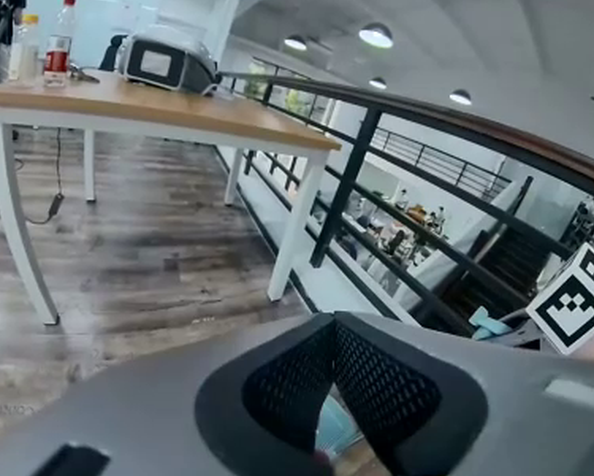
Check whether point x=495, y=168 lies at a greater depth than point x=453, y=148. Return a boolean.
False
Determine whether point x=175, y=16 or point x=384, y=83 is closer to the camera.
Point x=175, y=16.
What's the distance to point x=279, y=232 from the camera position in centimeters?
Around 152 cm.
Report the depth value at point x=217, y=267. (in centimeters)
Around 123 cm.
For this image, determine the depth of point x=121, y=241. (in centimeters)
Around 115 cm.
